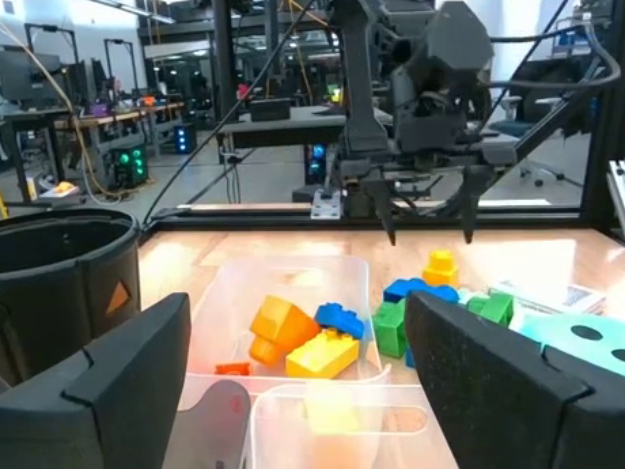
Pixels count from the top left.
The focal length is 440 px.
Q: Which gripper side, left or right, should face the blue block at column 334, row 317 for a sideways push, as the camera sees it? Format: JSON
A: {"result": "right"}
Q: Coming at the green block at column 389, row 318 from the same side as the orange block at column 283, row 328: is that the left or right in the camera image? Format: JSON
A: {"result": "left"}
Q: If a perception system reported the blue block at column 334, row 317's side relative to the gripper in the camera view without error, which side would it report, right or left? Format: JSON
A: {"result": "right"}
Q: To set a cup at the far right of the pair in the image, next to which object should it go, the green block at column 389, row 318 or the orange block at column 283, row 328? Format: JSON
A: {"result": "the green block"}
